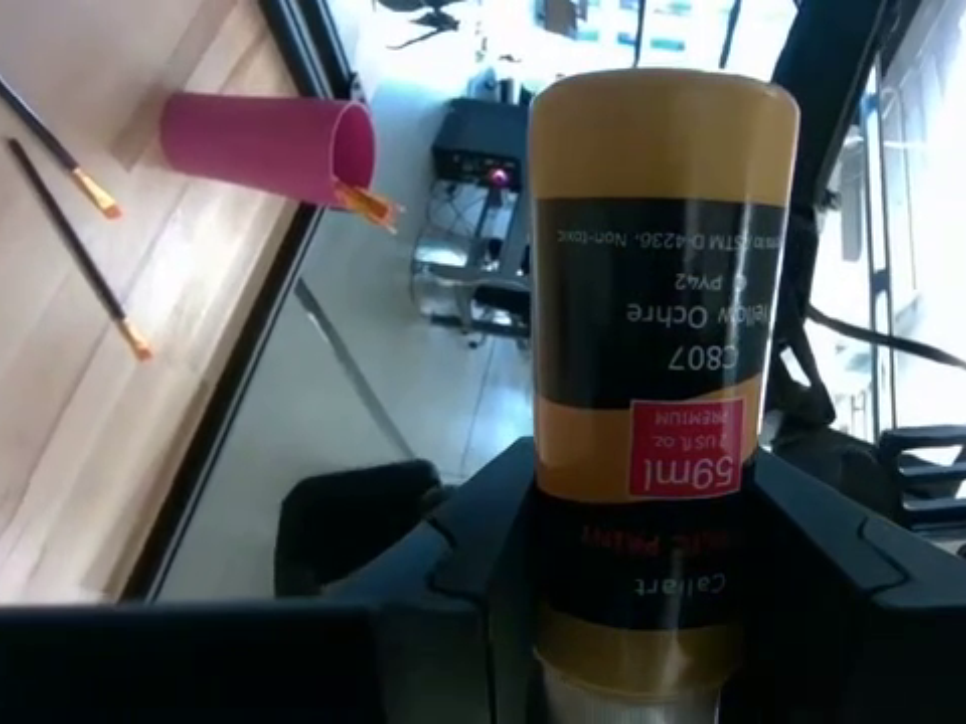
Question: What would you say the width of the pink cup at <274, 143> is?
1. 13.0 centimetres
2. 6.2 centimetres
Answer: 2

